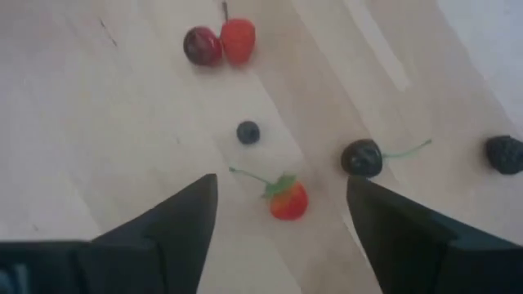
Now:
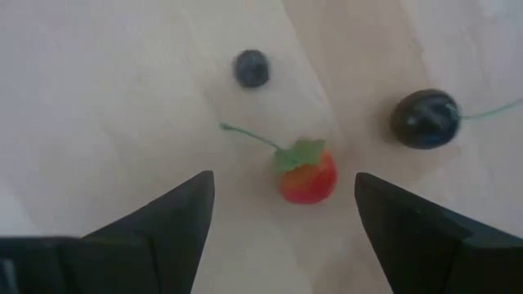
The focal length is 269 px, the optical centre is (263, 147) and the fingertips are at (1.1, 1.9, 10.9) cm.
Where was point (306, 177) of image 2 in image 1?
[285, 200]
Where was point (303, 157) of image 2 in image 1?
[283, 187]
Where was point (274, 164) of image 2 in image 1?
[265, 194]
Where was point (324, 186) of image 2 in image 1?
[300, 207]
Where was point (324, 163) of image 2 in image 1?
[296, 190]
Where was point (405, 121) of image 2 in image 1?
[350, 160]
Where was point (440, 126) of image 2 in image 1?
[372, 163]
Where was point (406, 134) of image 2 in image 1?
[352, 168]
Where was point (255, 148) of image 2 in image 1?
[252, 183]
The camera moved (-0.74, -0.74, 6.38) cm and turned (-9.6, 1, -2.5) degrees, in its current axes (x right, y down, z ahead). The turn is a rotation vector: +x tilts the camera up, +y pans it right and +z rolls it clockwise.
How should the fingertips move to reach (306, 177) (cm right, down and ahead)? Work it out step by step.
Same point in image 1: (285, 200)
Lens distortion: small
With the camera's turn undone = (285, 200) rotated by (9.6, -1, 2.5) degrees = (279, 155)
Parallax in x = 279 - 306 = -27 px
Pixels from centre = 279 - 263 = 16 px
Depth = (focal length * move right - pixels from centre * move ahead) / parallax = (269 * (-0.74) - 16 * 6.38) / (-27) = (-199.06 - 102.08) / (-27) = -301.14 / (-27) = 11.2 cm
Right of the camera = (x - centre x) * depth / focal length = (306 - 263) * 11.2 / 269 = 1.8 cm
Down from the camera = (y - centre y) * depth / focal length = (177 - 147) * 11.2 / 269 = 1.2 cm
Offset = (right, down, depth) - fingertips = (1.8, 1.2, 11.2) - (1.1, 1.9, 10.9) = (0.7, -0.7, 0.3) cm
Between the fingers? yes
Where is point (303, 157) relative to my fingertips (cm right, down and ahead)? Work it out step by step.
Same point in image 1: (283, 187)
Lens distortion: small
With the camera's turn undone = (283, 187) rotated by (9.6, -1, 2.5) degrees = (277, 142)
Parallax in x = 277 - 303 = -26 px
Pixels from centre = 277 - 263 = 14 px
Depth = (focal length * move right - pixels from centre * move ahead) / parallax = (269 * (-0.74) - 14 * 6.38) / (-26) = (-199.06 - 89.32) / (-26) = -288.38 / (-26) = 11.1 cm
Right of the camera = (x - centre x) * depth / focal length = (303 - 263) * 11.1 / 269 = 1.7 cm
Down from the camera = (y - centre y) * depth / focal length = (157 - 147) * 11.1 / 269 = 0.4 cm
Offset = (right, down, depth) - fingertips = (1.7, 0.4, 11.1) - (1.1, 1.9, 10.9) = (0.6, -1.5, 0.2) cm
Between the fingers? maybe
